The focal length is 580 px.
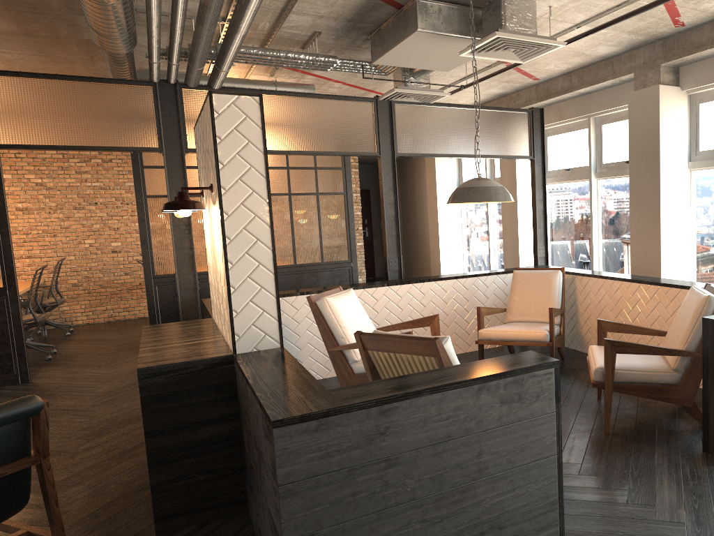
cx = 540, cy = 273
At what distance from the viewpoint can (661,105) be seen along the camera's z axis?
18.9 ft

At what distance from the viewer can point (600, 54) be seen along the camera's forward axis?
6185 mm

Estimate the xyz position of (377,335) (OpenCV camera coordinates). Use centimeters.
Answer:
(-82, 31, 292)

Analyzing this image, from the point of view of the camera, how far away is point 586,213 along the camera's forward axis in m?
7.69

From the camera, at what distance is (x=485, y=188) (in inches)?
163

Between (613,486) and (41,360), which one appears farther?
(41,360)

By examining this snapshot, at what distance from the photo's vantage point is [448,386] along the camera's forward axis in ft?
7.51

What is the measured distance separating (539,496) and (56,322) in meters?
8.65

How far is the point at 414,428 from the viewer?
2225 mm

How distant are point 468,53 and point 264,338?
2.72 m

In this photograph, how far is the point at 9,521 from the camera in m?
2.69

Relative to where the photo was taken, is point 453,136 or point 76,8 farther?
point 453,136

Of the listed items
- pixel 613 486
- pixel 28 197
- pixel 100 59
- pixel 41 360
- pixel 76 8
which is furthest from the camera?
pixel 28 197

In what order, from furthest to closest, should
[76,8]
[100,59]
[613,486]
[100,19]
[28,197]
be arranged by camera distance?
[28,197], [100,59], [76,8], [100,19], [613,486]

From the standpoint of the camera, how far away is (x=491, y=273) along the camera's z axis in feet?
20.6

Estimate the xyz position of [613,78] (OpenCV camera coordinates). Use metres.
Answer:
(0.79, -2.14, 6.35)

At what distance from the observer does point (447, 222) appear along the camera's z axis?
10629 millimetres

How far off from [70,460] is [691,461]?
392cm

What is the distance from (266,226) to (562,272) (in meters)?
3.25

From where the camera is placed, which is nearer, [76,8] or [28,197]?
[76,8]

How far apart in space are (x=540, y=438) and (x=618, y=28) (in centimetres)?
409

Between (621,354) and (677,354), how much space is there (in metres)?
0.47

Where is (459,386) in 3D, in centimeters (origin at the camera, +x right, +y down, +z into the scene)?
(-33, 45, 232)
